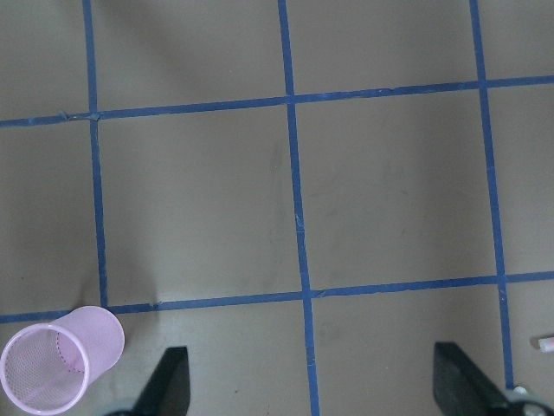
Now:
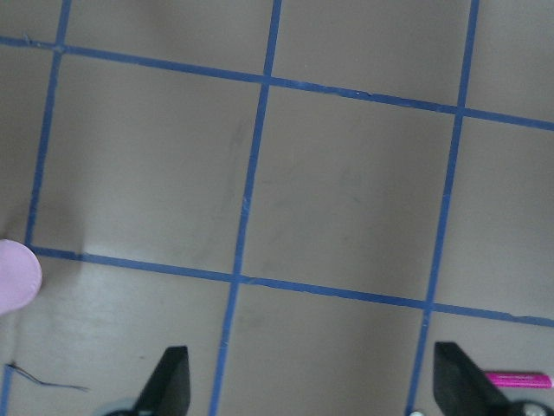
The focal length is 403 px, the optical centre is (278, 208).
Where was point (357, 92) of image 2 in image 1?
[380, 90]
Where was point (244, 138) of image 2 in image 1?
[283, 158]
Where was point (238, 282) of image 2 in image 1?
[310, 298]
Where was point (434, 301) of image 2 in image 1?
[506, 273]
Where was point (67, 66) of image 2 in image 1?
[105, 130]
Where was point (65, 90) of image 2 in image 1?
[108, 154]
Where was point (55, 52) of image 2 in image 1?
[91, 120]
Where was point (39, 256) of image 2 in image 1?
[118, 315]
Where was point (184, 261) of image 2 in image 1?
[254, 288]
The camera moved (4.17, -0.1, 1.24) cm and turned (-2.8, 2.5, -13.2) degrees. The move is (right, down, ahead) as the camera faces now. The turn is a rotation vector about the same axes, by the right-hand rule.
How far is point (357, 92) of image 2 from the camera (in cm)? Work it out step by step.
Same point in image 1: (380, 90)
Lens distortion: small
Without the rotation = (380, 90) rotated by (2.8, -2.5, 13.2) degrees = (389, 95)
Disparity in x = 389 - 357 = 32 px
Pixels from centre = 389 - 278 = 111 px
Depth = (focal length * move right - pixels from centre * move ahead) / disparity = (403 * 4.17 - 111 * 1.24) / 32 = (1680.51 - 137.64) / 32 = 1542.87 / 32 = 48.2 cm
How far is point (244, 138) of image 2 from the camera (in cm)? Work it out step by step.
Same point in image 1: (283, 158)
Lens distortion: small
Without the rotation = (283, 158) rotated by (2.8, -2.5, 13.2) degrees = (279, 139)
Disparity in x = 279 - 244 = 35 px
Pixels from centre = 279 - 278 = 1 px
Depth = (focal length * move right - pixels from centre * move ahead) / disparity = (403 * 4.17 - 1 * 1.24) / 35 = (1680.51 - 1.24) / 35 = 1679.27 / 35 = 48.0 cm
